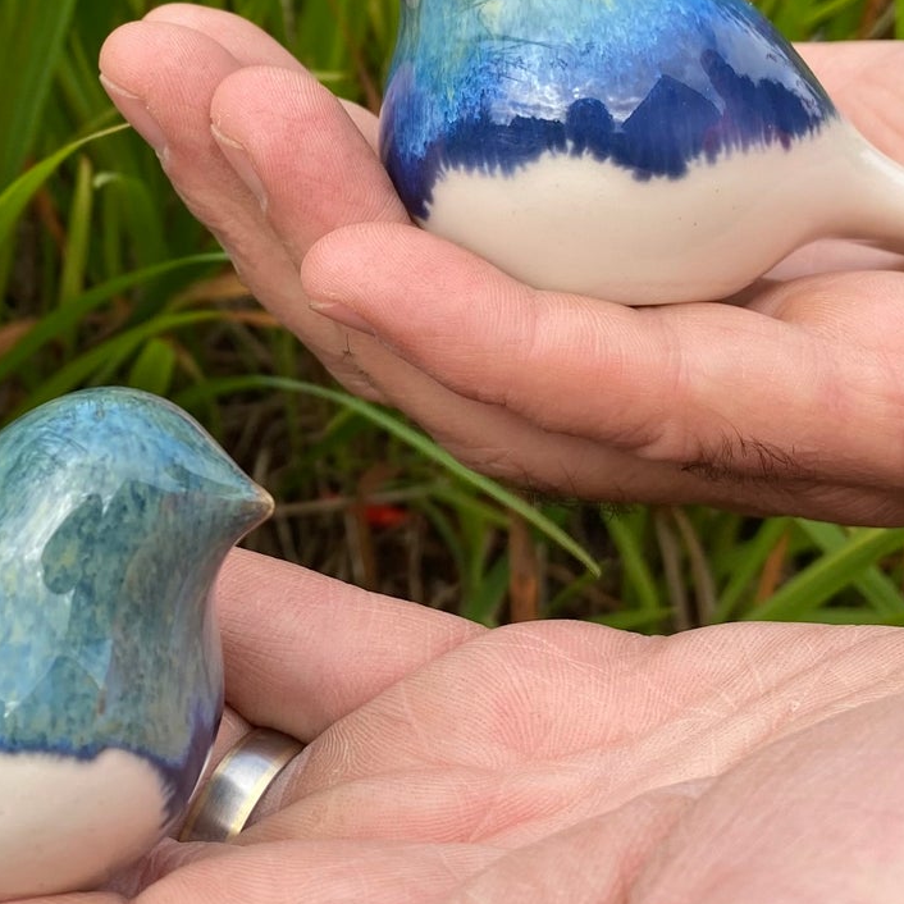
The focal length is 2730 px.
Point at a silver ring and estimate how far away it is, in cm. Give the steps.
Position in the image: (237, 786)
Edges: (188, 841), (286, 734)
Size in the image = √((286 - 188)² + (841 - 734)²) = 145 px
True size ≈ 1.8 cm
Distance = focal length × true size / size in the image = 2730 × 1.8 / 145 = 33.9 cm
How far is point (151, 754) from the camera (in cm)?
29.8
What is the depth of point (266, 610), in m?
0.343
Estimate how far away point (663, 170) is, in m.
0.345
